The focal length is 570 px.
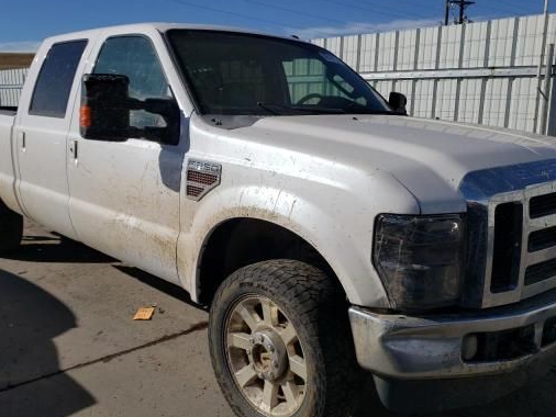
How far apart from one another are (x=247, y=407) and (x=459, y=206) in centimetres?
144

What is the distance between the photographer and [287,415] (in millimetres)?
2631

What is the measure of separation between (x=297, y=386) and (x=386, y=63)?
6462 mm

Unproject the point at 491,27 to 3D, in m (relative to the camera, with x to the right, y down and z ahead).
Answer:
(2.69, -2.27, 7.15)

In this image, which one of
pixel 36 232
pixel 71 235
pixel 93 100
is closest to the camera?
pixel 93 100

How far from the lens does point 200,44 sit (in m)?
3.63

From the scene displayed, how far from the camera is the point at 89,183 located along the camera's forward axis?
12.8 feet

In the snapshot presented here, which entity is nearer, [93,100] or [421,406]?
[421,406]

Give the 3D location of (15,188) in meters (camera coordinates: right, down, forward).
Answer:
(-2.24, -0.17, 4.88)

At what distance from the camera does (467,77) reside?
288 inches

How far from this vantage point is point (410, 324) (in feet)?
7.03

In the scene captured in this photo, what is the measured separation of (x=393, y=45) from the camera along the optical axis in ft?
26.6

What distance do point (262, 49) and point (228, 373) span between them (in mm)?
2203

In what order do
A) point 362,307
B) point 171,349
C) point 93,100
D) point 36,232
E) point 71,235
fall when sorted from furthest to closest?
point 36,232 → point 71,235 → point 171,349 → point 93,100 → point 362,307

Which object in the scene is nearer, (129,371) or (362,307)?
(362,307)

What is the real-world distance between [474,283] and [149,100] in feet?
6.46

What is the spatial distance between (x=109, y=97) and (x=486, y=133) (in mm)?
2011

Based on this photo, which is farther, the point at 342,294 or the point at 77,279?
the point at 77,279

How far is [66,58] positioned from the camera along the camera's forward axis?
4481 millimetres

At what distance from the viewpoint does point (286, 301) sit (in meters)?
2.45

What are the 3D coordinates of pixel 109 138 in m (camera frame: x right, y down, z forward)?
(-0.91, -0.38, 3.09)

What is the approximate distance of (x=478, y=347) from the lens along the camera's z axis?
2.27 metres

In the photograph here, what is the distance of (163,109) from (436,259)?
1760 mm
